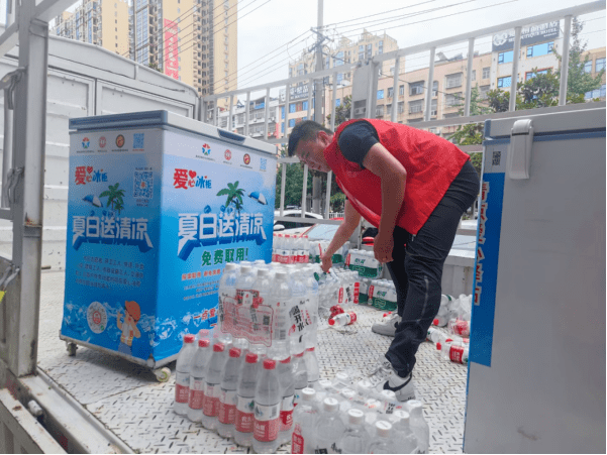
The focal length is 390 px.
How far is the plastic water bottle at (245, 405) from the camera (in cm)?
150.3
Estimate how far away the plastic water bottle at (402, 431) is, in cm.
120.4
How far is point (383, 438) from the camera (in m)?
1.18
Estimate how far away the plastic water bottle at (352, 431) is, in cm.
121.5
